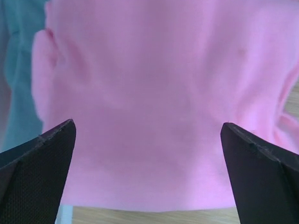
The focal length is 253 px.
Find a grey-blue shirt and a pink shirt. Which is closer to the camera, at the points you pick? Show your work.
Grey-blue shirt: at (17, 55), depth ≈ 24.0 cm
Pink shirt: at (168, 87), depth ≈ 19.9 cm
Comparison: 19.9 < 24.0
Closer to the camera: pink shirt
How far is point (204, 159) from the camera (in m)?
0.200
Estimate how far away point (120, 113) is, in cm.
19.9
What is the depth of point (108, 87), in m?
0.194
